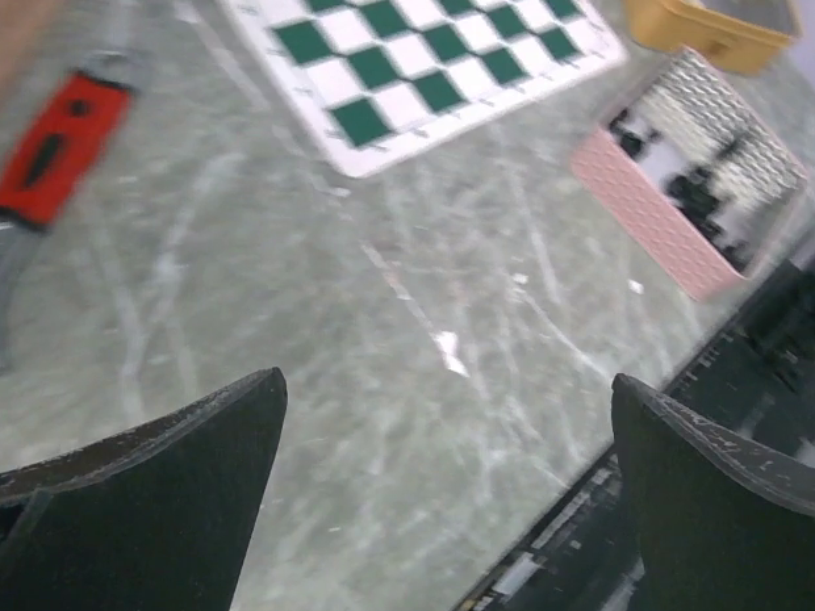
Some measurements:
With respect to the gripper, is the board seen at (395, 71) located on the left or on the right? left
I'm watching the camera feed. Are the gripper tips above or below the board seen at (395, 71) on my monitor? below
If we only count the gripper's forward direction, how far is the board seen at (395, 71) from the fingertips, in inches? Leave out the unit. 13.6
